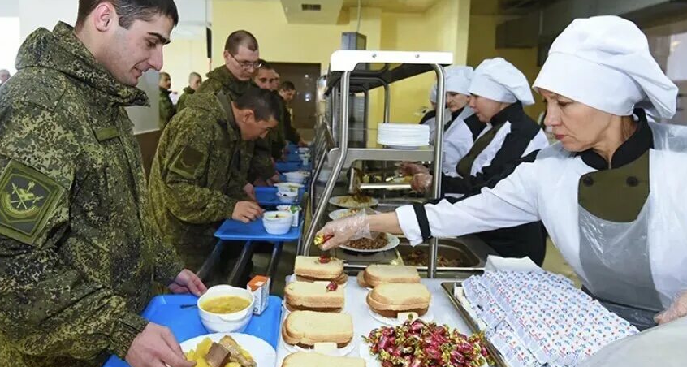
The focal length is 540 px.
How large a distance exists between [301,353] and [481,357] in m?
0.34

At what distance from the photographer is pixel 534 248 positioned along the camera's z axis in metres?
2.54

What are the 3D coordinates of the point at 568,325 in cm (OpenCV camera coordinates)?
(42, 26, 99)

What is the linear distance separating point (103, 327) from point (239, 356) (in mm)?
270

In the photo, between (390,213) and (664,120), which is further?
(664,120)

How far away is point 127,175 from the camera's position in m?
1.30

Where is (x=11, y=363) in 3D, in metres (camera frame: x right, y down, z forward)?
(-0.76, 0.41, 1.26)

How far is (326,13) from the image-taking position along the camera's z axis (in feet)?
27.8

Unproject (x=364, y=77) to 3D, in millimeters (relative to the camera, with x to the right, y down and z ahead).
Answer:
(117, -588, 3012)

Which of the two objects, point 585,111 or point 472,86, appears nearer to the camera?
point 585,111

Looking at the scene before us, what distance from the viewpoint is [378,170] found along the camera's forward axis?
11.8ft

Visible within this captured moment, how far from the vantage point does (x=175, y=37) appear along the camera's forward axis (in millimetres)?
15958

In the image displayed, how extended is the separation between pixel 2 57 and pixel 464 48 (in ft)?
37.6

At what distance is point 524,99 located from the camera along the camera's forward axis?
9.78ft

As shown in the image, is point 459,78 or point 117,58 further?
point 459,78

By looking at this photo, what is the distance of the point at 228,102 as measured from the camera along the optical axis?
262 cm

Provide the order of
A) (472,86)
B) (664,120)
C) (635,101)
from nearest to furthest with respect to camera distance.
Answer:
1. (635,101)
2. (472,86)
3. (664,120)

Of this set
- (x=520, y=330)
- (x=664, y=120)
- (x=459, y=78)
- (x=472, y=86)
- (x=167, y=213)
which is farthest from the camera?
(x=664, y=120)

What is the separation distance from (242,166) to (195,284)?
139 centimetres

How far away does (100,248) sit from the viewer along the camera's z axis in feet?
3.89

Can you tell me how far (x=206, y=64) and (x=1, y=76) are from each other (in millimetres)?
6949

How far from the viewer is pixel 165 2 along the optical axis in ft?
4.10

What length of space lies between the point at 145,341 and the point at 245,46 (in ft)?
7.62
